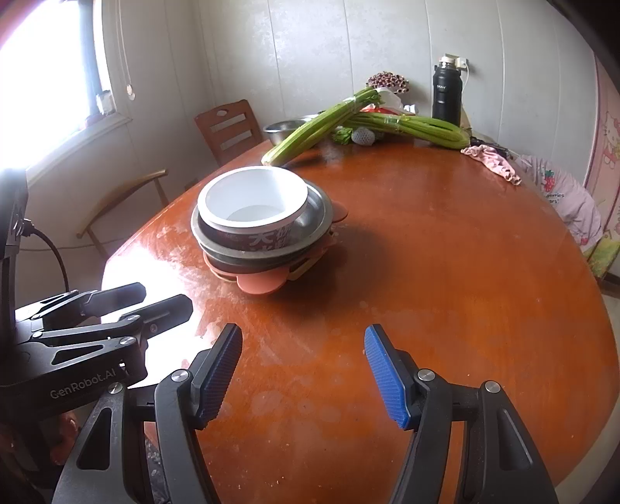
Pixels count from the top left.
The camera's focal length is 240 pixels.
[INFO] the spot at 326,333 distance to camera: 0.20 m
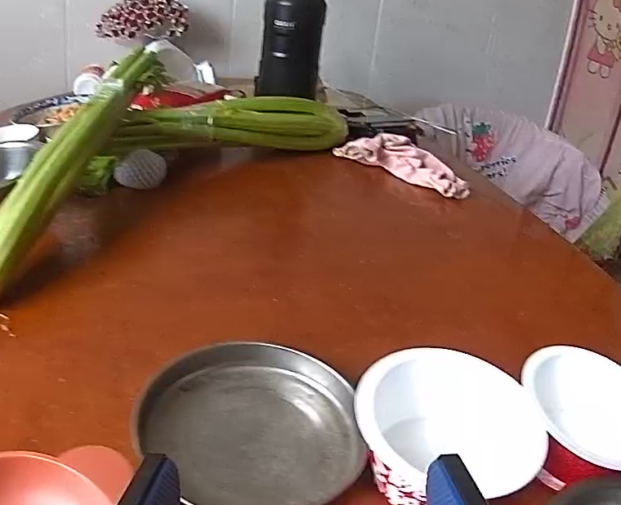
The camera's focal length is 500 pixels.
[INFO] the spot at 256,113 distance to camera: 0.67 m
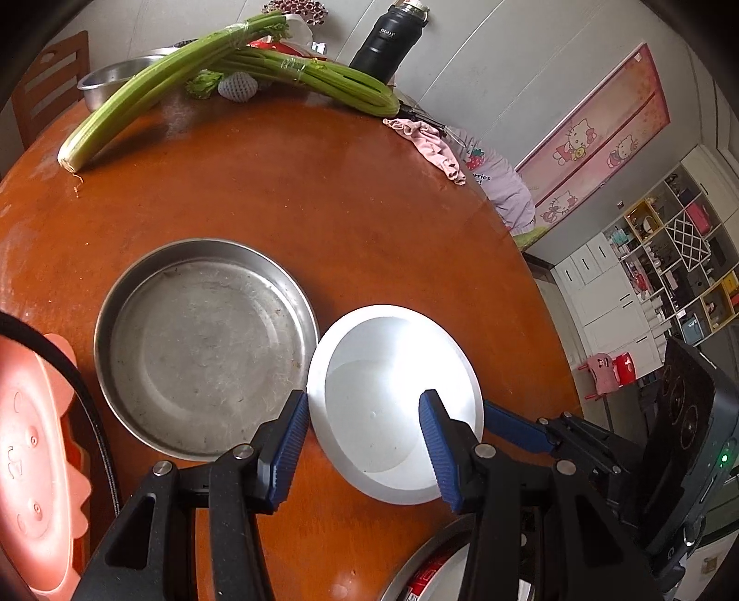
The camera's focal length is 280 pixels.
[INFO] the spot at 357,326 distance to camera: 0.15 m
